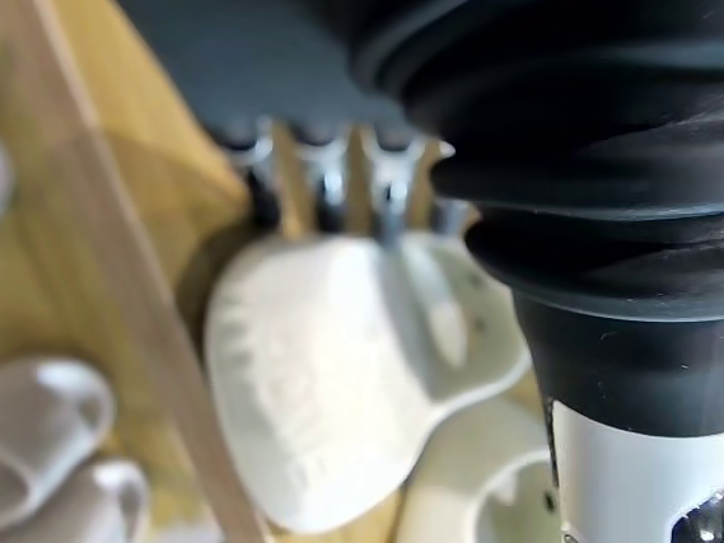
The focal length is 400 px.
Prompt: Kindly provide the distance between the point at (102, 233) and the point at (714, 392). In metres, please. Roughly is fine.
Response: 0.15 metres.

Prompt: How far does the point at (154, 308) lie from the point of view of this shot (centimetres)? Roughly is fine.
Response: 13 centimetres.

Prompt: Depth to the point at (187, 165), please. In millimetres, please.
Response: 145 millimetres.

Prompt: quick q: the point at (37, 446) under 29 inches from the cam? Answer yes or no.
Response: Yes.

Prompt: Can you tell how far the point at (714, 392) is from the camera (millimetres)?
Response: 65 millimetres.

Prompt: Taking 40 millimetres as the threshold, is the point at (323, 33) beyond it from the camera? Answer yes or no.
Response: Yes.

